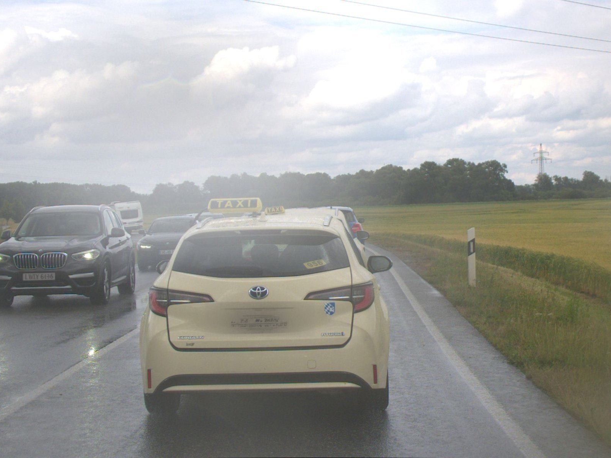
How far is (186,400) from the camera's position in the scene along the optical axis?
843cm

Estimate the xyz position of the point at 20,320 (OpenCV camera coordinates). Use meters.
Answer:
(-4.03, 1.28, 18.49)

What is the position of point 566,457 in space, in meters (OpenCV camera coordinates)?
(1.56, 1.36, 7.84)

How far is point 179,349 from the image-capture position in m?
8.44

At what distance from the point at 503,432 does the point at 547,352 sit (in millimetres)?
4051

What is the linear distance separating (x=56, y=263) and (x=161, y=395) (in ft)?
42.8

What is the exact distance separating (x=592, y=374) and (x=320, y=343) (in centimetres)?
326

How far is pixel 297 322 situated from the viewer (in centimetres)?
847

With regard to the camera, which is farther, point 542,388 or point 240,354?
point 542,388

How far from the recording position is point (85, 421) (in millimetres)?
8634

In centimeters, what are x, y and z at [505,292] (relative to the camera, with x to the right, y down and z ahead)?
(313, 99, 2049)

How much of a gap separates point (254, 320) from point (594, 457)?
2272 mm

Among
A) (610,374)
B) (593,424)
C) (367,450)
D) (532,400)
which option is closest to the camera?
(367,450)

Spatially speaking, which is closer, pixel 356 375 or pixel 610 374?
pixel 356 375

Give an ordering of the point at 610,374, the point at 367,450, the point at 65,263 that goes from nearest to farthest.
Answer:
the point at 367,450 → the point at 610,374 → the point at 65,263

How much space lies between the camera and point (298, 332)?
27.7 feet

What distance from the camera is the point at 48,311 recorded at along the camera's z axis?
20.3 m

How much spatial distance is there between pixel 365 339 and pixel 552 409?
6.29 feet

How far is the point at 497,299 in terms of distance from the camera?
18.9 meters

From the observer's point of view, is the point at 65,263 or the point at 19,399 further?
the point at 65,263

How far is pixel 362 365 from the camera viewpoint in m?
8.39

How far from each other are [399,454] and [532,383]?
282cm

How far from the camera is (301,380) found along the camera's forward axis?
835 centimetres
